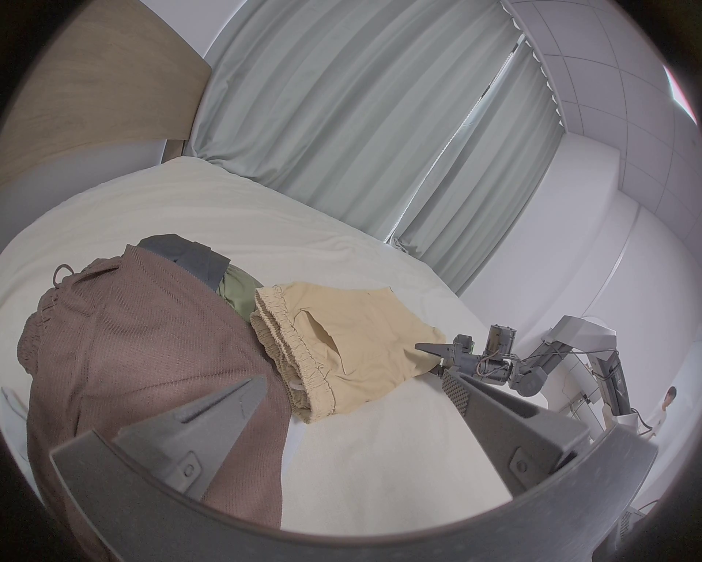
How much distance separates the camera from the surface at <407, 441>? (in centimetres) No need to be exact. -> 22
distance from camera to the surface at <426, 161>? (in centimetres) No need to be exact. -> 112
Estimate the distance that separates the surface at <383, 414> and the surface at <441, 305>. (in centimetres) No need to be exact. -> 75
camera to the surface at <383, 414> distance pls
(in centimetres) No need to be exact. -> 25
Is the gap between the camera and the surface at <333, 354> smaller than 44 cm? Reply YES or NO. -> YES
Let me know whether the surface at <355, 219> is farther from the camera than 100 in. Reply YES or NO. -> NO
